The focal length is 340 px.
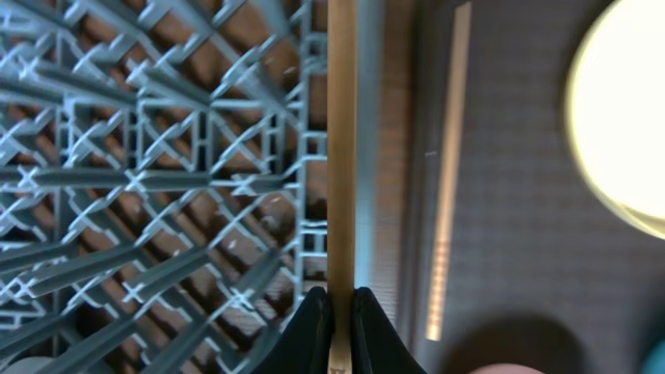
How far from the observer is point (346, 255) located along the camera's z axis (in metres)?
0.086

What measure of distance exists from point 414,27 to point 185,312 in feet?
0.855

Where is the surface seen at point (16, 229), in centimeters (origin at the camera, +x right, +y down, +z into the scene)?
(-23.2, 3.0, 24.4)

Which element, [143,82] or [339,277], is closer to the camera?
[339,277]

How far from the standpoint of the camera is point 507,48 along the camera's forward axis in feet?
0.789

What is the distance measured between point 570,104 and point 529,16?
0.070 metres

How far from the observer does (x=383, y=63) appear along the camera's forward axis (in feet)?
0.795

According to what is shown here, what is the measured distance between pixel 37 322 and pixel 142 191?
0.375 feet

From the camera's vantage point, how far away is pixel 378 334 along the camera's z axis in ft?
0.220

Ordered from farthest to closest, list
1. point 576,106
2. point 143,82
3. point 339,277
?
point 576,106, point 143,82, point 339,277

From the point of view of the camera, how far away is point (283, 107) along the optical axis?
230 mm

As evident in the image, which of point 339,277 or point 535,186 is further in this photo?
point 535,186

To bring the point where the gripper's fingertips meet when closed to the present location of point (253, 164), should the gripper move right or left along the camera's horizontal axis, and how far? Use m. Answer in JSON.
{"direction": "left", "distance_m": 0.056}

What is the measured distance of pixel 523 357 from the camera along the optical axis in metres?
0.248

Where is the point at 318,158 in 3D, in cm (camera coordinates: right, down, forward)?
(-1.1, -2.0, 23.2)

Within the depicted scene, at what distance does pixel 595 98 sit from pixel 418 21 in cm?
13.6

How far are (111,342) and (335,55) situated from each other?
258mm

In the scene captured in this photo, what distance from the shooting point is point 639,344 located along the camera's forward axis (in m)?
0.245

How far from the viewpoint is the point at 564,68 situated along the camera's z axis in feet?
0.787

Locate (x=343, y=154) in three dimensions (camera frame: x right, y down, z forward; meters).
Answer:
(0.002, -0.008, 0.083)

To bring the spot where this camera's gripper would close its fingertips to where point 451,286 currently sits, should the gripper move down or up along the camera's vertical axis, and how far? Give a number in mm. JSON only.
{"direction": "down", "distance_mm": 39}

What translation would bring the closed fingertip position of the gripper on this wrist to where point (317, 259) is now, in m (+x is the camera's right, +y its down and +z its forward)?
(-0.011, 0.017, 0.142)

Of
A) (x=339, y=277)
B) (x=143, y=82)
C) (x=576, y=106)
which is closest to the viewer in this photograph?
(x=339, y=277)

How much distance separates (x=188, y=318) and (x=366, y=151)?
17.4 centimetres

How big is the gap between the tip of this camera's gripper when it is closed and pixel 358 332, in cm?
2.7

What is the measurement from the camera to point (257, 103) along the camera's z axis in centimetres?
23.2
